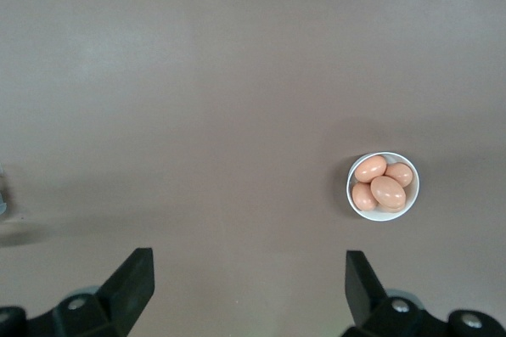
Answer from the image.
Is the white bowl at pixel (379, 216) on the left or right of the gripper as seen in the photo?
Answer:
right
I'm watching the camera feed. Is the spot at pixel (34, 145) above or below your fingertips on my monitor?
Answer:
above
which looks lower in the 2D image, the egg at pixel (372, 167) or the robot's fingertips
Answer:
the robot's fingertips
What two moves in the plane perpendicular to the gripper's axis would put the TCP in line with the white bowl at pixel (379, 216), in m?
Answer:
right by 0.188 m, down by 0.113 m
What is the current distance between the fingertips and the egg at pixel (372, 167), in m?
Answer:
0.394 m
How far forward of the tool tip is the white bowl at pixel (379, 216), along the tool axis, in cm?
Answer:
36.2 cm
